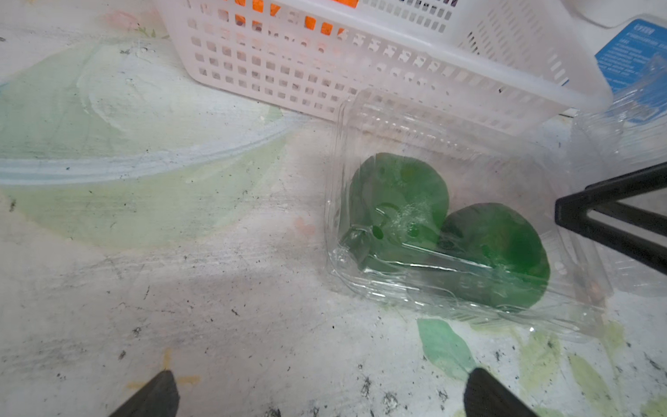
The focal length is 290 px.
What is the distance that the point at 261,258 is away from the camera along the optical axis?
188mm

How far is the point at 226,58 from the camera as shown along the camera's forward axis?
0.217 metres

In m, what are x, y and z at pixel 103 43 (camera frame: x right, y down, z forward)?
(-0.190, -0.127, 0.242)

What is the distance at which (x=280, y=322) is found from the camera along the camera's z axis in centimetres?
17.3

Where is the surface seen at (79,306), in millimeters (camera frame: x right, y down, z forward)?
(-133, 48, 148)

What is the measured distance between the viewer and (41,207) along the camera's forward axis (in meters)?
0.166

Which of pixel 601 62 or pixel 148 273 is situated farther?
pixel 601 62

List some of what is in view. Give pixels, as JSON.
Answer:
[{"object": "clear container", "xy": [437, 117]}]

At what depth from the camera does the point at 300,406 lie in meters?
0.155

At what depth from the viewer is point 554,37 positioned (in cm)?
26.2

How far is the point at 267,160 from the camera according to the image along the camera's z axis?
228 mm

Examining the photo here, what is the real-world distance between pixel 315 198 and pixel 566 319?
217 millimetres

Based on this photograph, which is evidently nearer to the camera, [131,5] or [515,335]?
[515,335]

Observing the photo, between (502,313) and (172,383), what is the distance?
0.618 ft

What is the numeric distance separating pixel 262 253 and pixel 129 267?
7.5 centimetres

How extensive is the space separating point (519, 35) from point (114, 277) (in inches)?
14.86

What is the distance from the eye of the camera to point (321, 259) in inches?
7.86

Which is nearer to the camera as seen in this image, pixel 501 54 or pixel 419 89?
pixel 419 89
